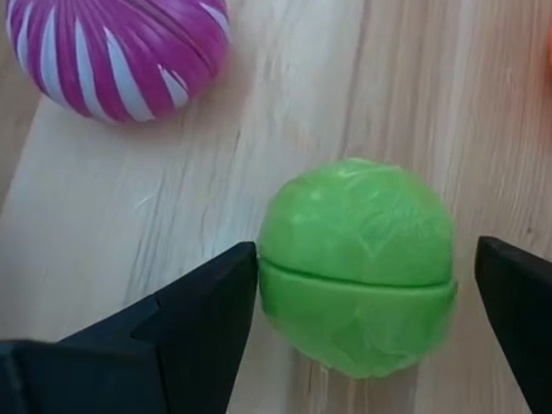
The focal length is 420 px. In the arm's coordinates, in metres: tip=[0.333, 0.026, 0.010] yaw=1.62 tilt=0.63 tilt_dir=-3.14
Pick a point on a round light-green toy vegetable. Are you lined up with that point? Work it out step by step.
Round light-green toy vegetable: pixel (356, 265)
Spot straight below the gripper: (364, 258)
Error right in the image ≈ -0.004 m
Error up in the image ≈ -0.004 m
Image right, in the arm's axes = (cos(yaw), sin(yaw)) = (cos(1.62), sin(1.62)) = (-0.049, 0.999)
Image up, in the arm's axes = (-sin(yaw), cos(yaw)) = (-0.999, -0.049)
Move = error right × image right + error up × image up = -0.004 × (-0.049, 0.999) + (-0.004) × (-0.999, -0.049) = (0.004, -0.004) m
Goal = tip + move = (0.333, 0.026) + (0.004, -0.004) = (0.337, 0.022) m
Distance to move = √(0.004² + (-0.004)²) = 0.006 m
Lined up (within 0.02 m)? 0.006 < 0.02, so yes
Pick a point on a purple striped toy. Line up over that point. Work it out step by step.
Purple striped toy: pixel (121, 27)
Spot straight below the gripper: (364, 258)
Error right in the image ≈ -0.058 m
Error up in the image ≈ 0.048 m
Image right, in the arm's axes = (cos(yaw), sin(yaw)) = (cos(1.62), sin(1.62)) = (-0.049, 0.999)
Image up, in the arm's axes = (-sin(yaw), cos(yaw)) = (-0.999, -0.049)
Move = error right × image right + error up × image up = -0.058 × (-0.049, 0.999) + 0.048 × (-0.999, -0.049) = (-0.045, -0.060) m
Goal = tip + move = (0.333, 0.026) + (-0.045, -0.060) = (0.288, -0.034) m
Distance to move = √((-0.045)² + (-0.060)²) = 0.075 m
Lined up already (within 0.02 m)? 0.075 ≥ 0.02, so no
